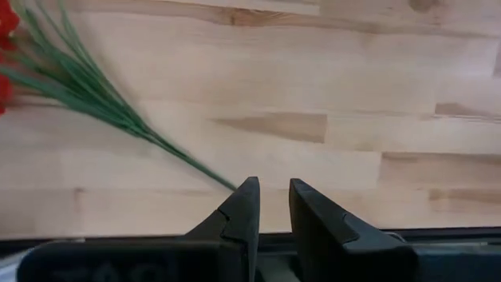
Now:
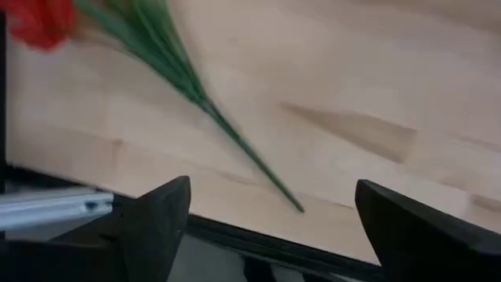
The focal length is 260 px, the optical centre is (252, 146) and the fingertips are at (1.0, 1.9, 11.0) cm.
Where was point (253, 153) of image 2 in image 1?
[202, 167]
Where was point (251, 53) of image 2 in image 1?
[177, 84]
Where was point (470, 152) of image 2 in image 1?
[370, 121]
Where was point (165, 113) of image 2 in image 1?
[116, 153]
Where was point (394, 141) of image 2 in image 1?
[312, 126]
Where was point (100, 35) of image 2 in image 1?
[39, 100]
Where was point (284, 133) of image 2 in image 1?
[223, 143]
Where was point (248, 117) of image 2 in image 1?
[190, 137]
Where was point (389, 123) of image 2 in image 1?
[304, 114]
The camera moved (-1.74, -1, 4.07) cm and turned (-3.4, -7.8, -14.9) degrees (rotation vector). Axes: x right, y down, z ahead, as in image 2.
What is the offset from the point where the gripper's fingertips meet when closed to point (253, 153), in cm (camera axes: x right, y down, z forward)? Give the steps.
Match in image 1: (202, 167)
Lens distortion: small
Without the rotation = (202, 167) rotated by (3.4, 7.8, 14.9) degrees = (236, 143)
Parallax in x = 236 - 253 = -17 px
Pixels from centre = 236 - 252 = -16 px
Depth = (focal length * move right - pixels from centre * move ahead) / parallax = (260 * (-1.74) - (-16) * 4.07) / (-17) = (-452.4 - (-65.12)) / (-17) = -387.28 / (-17) = 22.8 cm
Right of the camera = (x - centre x) * depth / focal length = (253 - 252) * 22.8 / 260 = 0.1 cm
Down from the camera = (y - centre y) * depth / focal length = (153 - 146) * 22.8 / 260 = 0.6 cm
From the fingertips = (right, down, depth) - fingertips = (0.1, 0.6, 22.8) - (1.0, 1.9, 11.0) = (-0.9, -1.3, 11.8) cm
Between the fingers? no
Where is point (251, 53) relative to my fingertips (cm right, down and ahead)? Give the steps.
Match in image 1: (177, 84)
Lens distortion: small
Without the rotation = (177, 84) rotated by (3.4, 7.8, 14.9) degrees = (233, 57)
Parallax in x = 233 - 251 = -18 px
Pixels from centre = 233 - 252 = -19 px
Depth = (focal length * move right - pixels from centre * move ahead) / parallax = (260 * (-1.74) - (-19) * 4.07) / (-18) = (-452.4 - (-77.33)) / (-18) = -375.07 / (-18) = 20.8 cm
Right of the camera = (x - centre x) * depth / focal length = (251 - 252) * 20.8 / 260 = -0.1 cm
Down from the camera = (y - centre y) * depth / focal length = (53 - 146) * 20.8 / 260 = -7.4 cm
From the fingertips = (right, down, depth) - fingertips = (-0.1, -7.4, 20.8) - (1.0, 1.9, 11.0) = (-1.1, -9.3, 9.8) cm
Between the fingers? no
